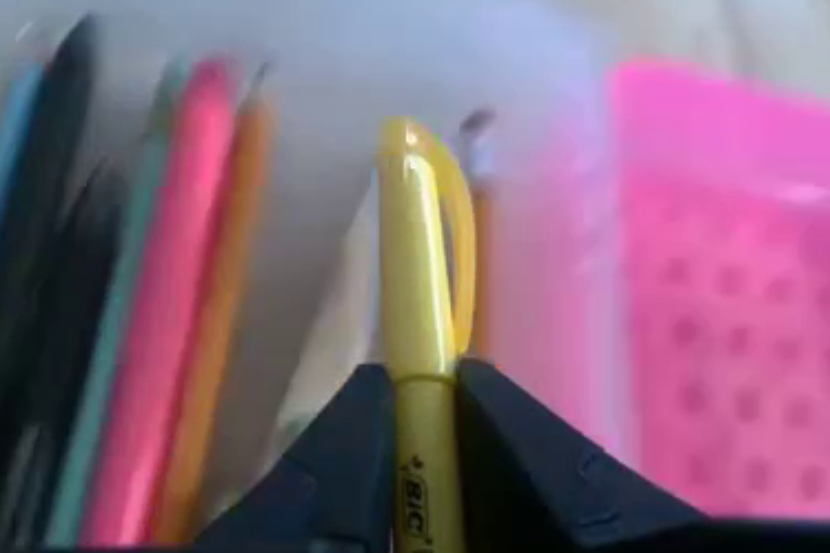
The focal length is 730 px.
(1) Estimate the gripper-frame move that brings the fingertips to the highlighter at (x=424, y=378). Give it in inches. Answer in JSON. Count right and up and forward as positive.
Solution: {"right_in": 0.0, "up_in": 0.3, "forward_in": -0.3}
